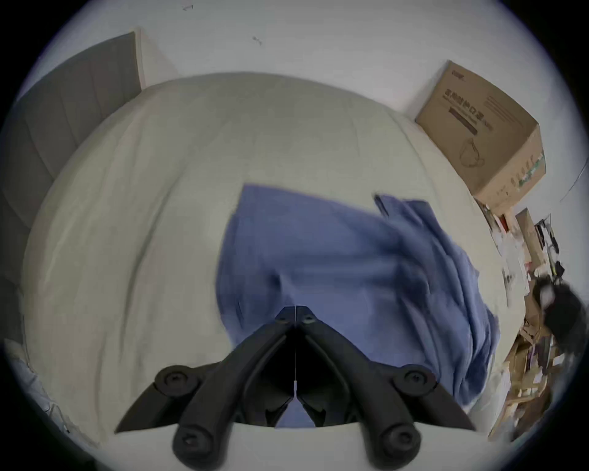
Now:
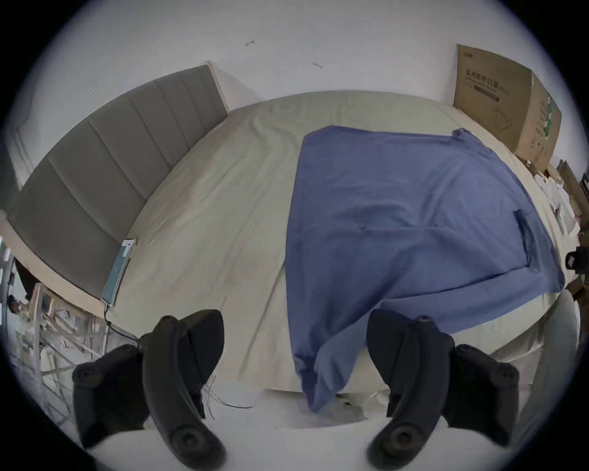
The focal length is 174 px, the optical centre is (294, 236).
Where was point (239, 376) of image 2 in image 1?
out of view
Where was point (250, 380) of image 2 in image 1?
out of view
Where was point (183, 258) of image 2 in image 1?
out of view
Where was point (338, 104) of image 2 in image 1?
[250, 94]
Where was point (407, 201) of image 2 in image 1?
hidden
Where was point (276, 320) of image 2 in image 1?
out of view
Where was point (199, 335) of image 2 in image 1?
on the gripper
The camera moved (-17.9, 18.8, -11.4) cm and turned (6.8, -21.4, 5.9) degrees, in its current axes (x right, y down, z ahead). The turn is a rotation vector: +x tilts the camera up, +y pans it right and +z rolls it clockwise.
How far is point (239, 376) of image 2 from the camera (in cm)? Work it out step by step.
In image 1: out of view, so can't triangulate
Depth ≈ 14.0 cm
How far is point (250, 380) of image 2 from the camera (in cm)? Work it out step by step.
In image 1: out of view, so can't triangulate
Depth ≈ 13.7 cm
